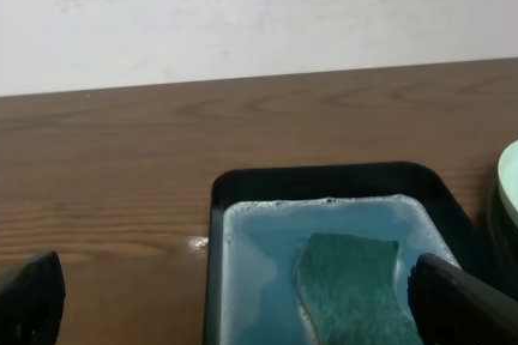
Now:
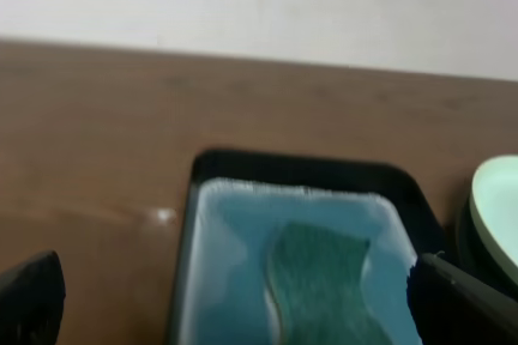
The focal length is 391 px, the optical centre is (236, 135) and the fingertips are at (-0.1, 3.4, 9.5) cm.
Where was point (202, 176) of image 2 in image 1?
[224, 200]
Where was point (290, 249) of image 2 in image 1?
[318, 261]
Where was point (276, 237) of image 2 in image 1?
[302, 251]
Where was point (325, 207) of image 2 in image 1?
[350, 214]
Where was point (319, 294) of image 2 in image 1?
[352, 303]
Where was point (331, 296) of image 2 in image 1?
[364, 304]
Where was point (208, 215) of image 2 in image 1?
[234, 237]
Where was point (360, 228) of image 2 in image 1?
[387, 230]
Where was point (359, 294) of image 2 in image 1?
[393, 297]
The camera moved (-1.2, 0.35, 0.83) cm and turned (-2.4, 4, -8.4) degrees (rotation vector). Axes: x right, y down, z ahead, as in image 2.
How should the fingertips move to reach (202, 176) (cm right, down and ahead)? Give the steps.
Same point in image 1: (224, 200)
Lens distortion: small
Corrected for the turn = (224, 200) rotated by (2.4, -4, 8.4) degrees = (189, 179)
Parallax in x = 189 − 202 = -13 px
Pixels from centre = 189 − 236 = -47 px
Depth = (focal length × move right − pixels from centre × move ahead) / parallax = (391 × (-1.2) − (-47) × 0.83) / (-13) = (-469.2 − (-39.01)) / (-13) = -430.19 / (-13) = 33.1 cm
Right of the camera = (x − centre x) × depth / focal length = (202 − 236) × 33.1 / 391 = -2.9 cm
Down from the camera = (y − centre y) × depth / focal length = (176 − 135) × 33.1 / 391 = 3.5 cm
From the fingertips = (right, down, depth) − fingertips = (-2.9, 3.5, 33.1) − (-0.1, 3.4, 9.5) = (-2.8, 0.1, 23.6) cm
Between the fingers? no
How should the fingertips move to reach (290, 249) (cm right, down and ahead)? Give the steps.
Same point in image 1: (318, 261)
Lens distortion: small
Corrected for the turn = (318, 261) rotated by (2.4, -4, 8.4) degrees = (272, 250)
Parallax in x = 272 − 290 = -18 px
Pixels from centre = 272 − 236 = 36 px
Depth = (focal length × move right − pixels from centre × move ahead) / parallax = (391 × (-1.2) − 36 × 0.83) / (-18) = (-469.2 − 29.88) / (-18) = -499.08 / (-18) = 27.7 cm
Right of the camera = (x − centre x) × depth / focal length = (290 − 236) × 27.7 / 391 = 3.8 cm
Down from the camera = (y − centre y) × depth / focal length = (249 − 135) × 27.7 / 391 = 8.1 cm
From the fingertips = (right, down, depth) − fingertips = (3.8, 8.1, 27.7) − (-0.1, 3.4, 9.5) = (3.9, 4.7, 18.2) cm
Between the fingers? no
